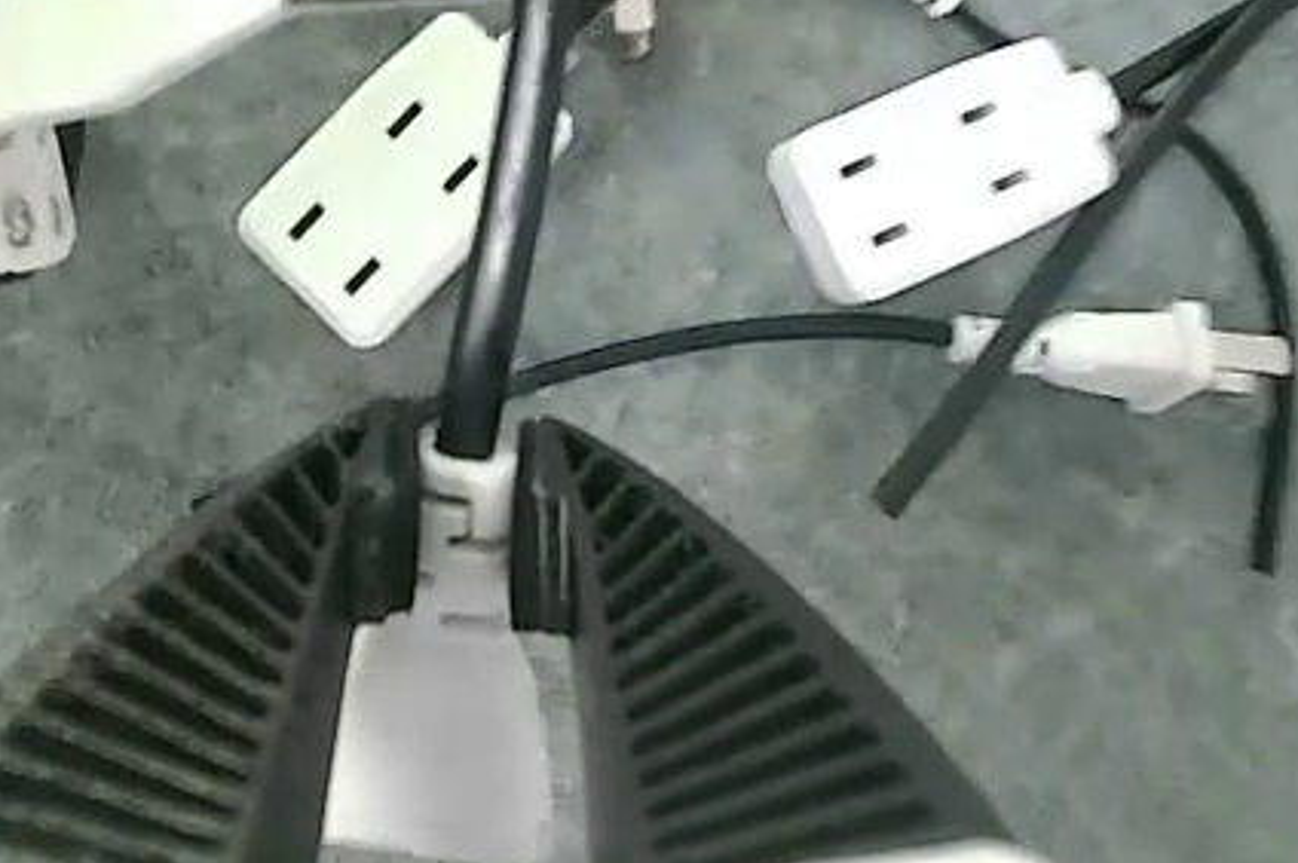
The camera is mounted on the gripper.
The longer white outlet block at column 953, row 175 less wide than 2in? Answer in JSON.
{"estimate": true}
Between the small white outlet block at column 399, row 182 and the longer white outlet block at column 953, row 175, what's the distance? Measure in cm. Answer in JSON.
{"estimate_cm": 8.8}
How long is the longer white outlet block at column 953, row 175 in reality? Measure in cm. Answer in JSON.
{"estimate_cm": 5.6}
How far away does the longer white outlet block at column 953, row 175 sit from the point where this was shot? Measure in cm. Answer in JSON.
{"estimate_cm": 22.0}
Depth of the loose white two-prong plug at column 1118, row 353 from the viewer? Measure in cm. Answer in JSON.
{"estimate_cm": 22.3}
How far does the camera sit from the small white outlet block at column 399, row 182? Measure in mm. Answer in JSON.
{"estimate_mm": 211}
